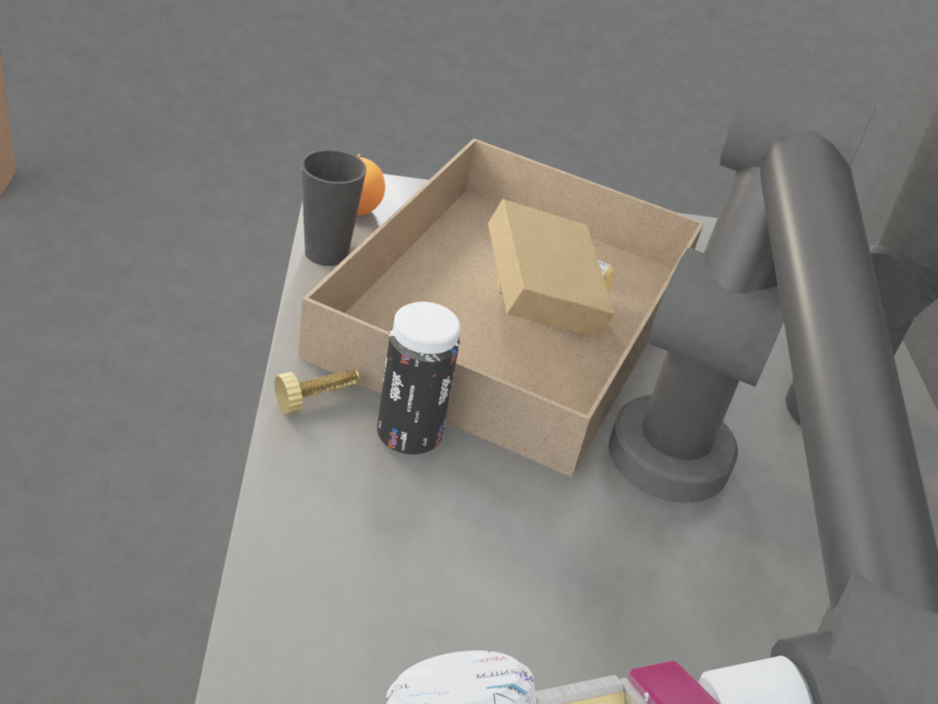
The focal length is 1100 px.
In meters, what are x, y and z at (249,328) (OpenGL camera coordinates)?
(-0.436, 0.047, -2.179)

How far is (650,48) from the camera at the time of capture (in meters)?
3.56

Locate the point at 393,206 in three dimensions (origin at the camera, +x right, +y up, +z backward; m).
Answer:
(-0.093, 0.178, -1.345)

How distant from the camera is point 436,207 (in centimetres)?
131.0

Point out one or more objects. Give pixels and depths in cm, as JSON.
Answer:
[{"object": "box", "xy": [549, 270], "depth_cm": 110.6}, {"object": "jar", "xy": [418, 378], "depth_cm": 95.6}]

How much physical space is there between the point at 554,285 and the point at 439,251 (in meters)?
0.23

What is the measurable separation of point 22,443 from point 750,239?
1393 mm

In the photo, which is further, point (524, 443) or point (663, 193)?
point (663, 193)

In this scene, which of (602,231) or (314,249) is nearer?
(314,249)

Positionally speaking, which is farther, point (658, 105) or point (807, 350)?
point (658, 105)

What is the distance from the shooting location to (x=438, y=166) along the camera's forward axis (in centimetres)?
277.6

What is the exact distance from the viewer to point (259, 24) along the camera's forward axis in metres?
3.25

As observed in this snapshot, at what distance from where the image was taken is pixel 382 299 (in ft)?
3.92

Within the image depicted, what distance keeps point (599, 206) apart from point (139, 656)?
0.92 meters

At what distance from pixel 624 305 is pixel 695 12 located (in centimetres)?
291.8

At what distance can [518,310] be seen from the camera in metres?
1.08

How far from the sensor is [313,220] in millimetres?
1191

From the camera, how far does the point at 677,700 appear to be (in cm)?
63.3
